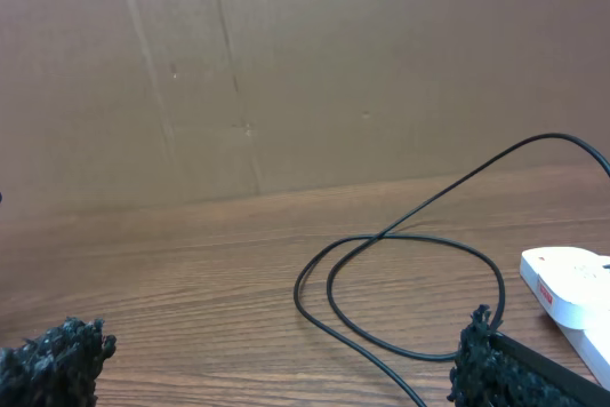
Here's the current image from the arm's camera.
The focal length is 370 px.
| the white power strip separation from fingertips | 268 millimetres |
